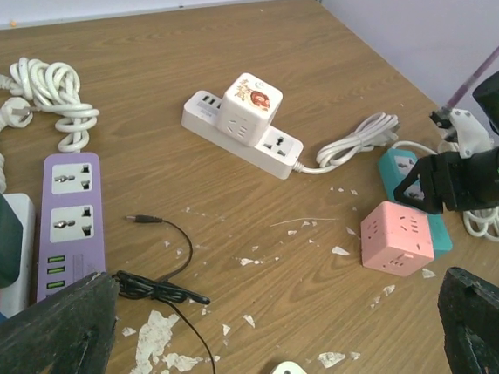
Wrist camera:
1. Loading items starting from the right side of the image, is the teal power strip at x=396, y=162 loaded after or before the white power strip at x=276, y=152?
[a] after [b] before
b
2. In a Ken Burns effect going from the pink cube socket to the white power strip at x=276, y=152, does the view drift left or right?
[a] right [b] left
b
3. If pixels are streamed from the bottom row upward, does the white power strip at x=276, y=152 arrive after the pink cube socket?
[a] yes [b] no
a
